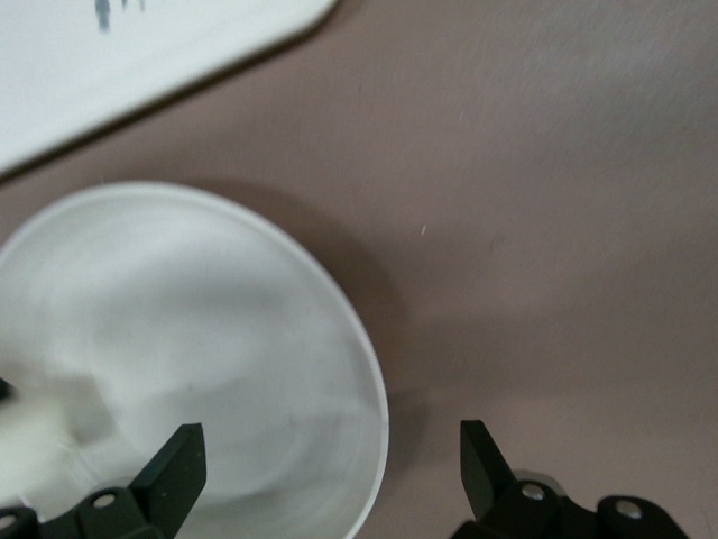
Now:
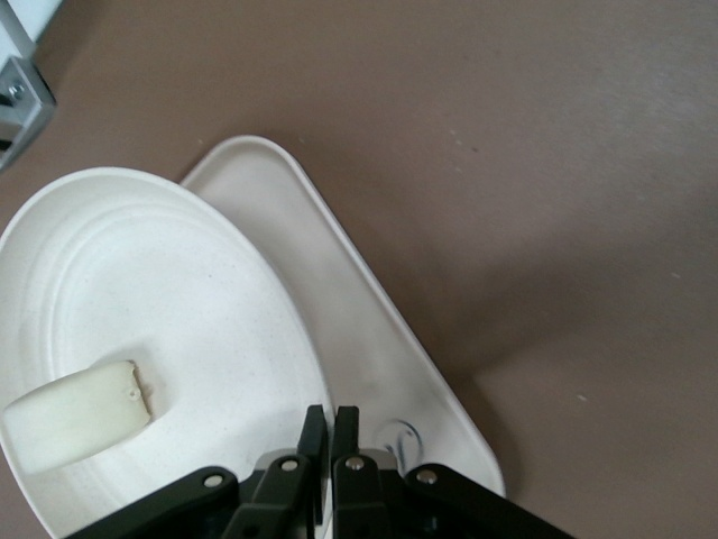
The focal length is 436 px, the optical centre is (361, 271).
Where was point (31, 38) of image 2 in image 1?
out of view
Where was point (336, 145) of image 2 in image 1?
out of view
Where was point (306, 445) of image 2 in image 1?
on the gripper
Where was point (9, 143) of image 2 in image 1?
out of view
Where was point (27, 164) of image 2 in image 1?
out of view
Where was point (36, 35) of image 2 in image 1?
out of view
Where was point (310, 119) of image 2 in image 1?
out of view
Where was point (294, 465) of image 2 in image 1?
on the gripper
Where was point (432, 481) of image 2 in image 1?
on the gripper
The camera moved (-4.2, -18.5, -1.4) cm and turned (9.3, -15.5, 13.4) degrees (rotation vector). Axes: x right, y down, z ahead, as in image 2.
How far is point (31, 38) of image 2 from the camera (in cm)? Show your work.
In image 1: out of view, so can't triangulate
Depth ~ 27.3 cm
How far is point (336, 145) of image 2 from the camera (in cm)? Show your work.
In image 1: out of view, so can't triangulate
Depth ~ 20.6 cm
